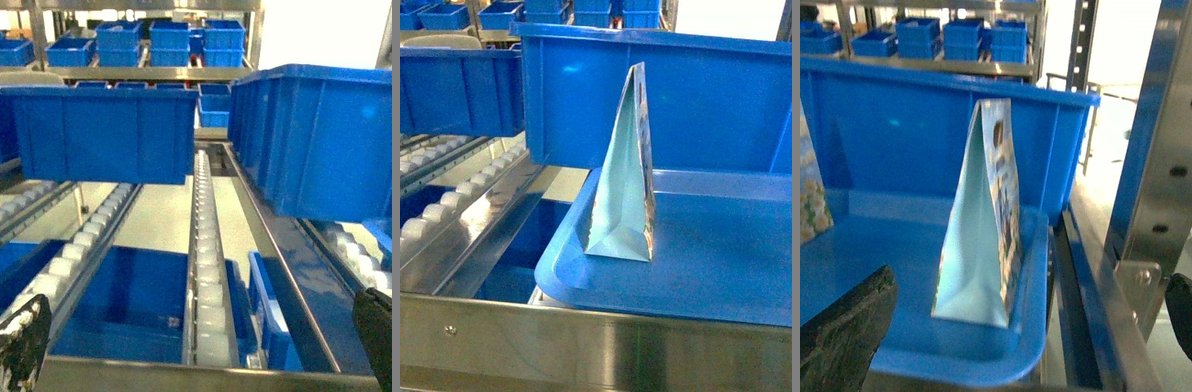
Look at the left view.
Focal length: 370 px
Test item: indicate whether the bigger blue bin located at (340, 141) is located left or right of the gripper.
right
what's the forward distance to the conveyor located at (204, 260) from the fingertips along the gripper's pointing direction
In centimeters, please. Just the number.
26.7
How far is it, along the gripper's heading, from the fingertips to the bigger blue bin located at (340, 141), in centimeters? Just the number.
31.9
